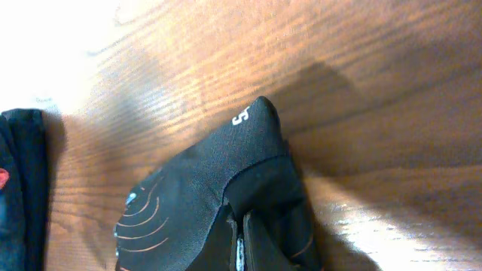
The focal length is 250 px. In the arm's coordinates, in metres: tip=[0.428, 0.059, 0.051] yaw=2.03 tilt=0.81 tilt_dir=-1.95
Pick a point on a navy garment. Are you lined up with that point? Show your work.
Navy garment: pixel (24, 194)
Spot straight below the gripper: (298, 205)
Error right in the image ≈ -0.385 m
Error up in the image ≈ -0.015 m (as if seen from straight overhead; perspective puts the point's pixel above the landing spot)
Image right, in the arm's axes = (cos(yaw), sin(yaw)) = (cos(2.03), sin(2.03)) = (-0.443, 0.896)
Image up, in the arm's axes = (-sin(yaw), cos(yaw)) = (-0.896, -0.443)
Move = error right · image right + error up · image up = -0.385 · (-0.443, 0.896) + (-0.015) · (-0.896, -0.443) = (0.184, -0.338) m
Target = tip + move = (0.428, 0.059) + (0.184, -0.338) = (0.612, -0.279) m
Length of the move = √(0.184² + (-0.338)²) = 0.385 m
Lined up (within 0.02 m)? 0.385 ≥ 0.02, so no
